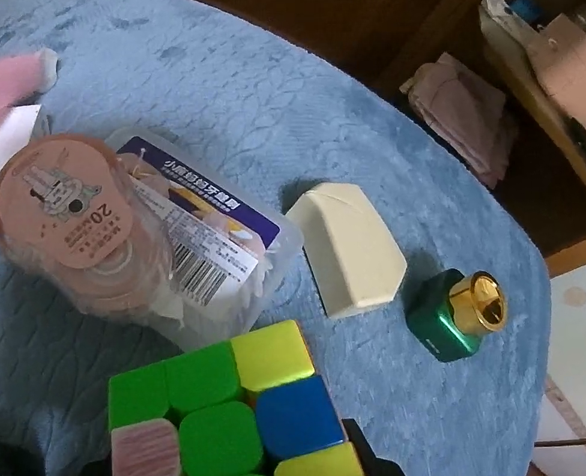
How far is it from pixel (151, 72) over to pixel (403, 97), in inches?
The distance is about 40.6 in.
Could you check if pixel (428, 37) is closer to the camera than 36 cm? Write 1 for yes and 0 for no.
0
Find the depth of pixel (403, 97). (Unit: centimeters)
Pixel (403, 97) sits about 106.7 cm away.
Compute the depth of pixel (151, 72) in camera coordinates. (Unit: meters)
It's about 0.193 m away.
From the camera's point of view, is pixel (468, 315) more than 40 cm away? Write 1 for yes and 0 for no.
0
